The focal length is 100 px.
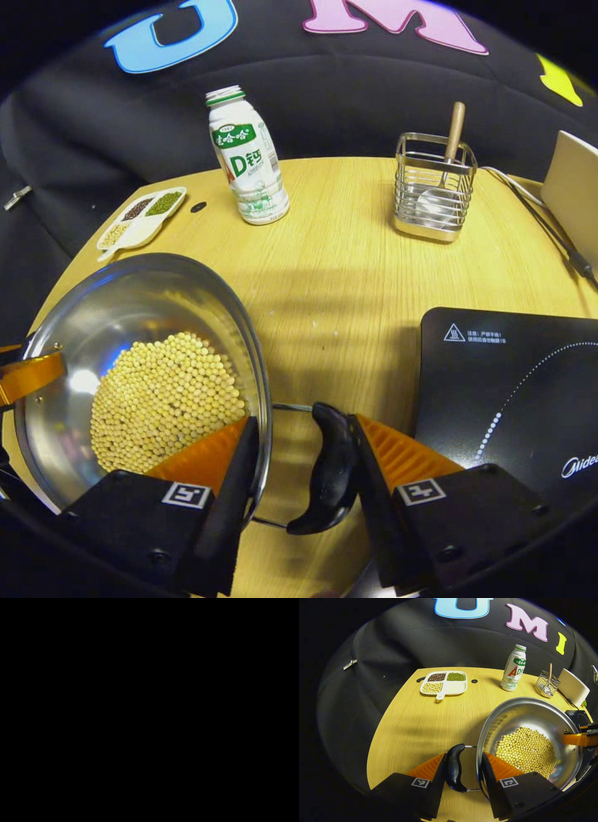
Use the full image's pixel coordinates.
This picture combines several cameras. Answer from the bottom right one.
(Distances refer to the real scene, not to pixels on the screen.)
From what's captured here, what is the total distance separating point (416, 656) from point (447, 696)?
1.156 ft

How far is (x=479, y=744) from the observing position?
124 mm

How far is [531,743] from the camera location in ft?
0.54

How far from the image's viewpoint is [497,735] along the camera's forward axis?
0.18 metres

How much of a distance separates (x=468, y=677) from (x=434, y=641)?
11.24 inches

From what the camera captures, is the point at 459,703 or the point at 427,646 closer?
the point at 459,703

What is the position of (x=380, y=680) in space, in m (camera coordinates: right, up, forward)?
(-0.436, 0.205, 0.499)

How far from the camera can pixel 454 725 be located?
0.751 ft

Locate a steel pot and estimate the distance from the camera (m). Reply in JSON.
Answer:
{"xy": [513, 716], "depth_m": 0.187}

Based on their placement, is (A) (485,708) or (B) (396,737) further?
(A) (485,708)

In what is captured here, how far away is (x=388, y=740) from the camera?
20.6 centimetres

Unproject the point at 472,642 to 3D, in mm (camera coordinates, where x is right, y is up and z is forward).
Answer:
(109, 410, 410)

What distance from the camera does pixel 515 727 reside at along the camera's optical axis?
19.6 centimetres

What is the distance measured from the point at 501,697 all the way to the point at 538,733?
7.14 inches

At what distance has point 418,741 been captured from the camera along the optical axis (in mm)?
205

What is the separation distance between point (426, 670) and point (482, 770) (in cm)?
51.8

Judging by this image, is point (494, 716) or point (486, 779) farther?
point (494, 716)

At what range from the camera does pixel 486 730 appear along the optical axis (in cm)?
14.3
